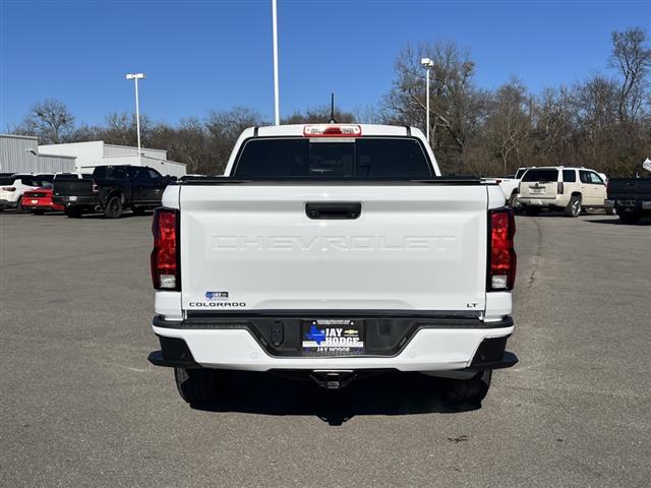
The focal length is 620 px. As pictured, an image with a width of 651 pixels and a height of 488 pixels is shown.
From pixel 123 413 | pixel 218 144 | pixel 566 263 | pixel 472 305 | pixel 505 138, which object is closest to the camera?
pixel 472 305

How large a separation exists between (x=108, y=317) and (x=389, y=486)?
509 cm

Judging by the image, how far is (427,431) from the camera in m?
4.11

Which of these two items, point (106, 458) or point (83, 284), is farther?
point (83, 284)

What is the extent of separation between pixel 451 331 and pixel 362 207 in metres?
0.87

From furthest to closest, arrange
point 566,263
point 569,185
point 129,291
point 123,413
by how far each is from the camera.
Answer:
point 569,185 → point 566,263 → point 129,291 → point 123,413

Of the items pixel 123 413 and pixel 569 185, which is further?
pixel 569 185

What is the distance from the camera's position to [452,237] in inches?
139

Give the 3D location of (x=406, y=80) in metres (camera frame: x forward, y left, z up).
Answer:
(54.66, -7.11, 14.35)

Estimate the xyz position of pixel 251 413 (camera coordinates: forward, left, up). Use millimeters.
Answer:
(4449, 528, -1212)

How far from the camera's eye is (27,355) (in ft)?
19.4

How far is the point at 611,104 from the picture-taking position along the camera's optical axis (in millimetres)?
53438

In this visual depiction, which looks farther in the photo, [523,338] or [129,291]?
[129,291]

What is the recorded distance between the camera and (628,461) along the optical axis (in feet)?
12.0

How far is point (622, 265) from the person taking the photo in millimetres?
11711

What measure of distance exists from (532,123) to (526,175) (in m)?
30.0

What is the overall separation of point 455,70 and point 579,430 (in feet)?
180

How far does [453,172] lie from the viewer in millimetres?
53781

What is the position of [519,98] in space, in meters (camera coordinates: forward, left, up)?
(53.25, -16.60, 12.50)

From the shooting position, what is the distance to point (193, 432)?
4.09 metres

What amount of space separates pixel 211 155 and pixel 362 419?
71247 millimetres

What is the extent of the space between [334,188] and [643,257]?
11.4m

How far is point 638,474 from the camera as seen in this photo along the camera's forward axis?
3.48 meters
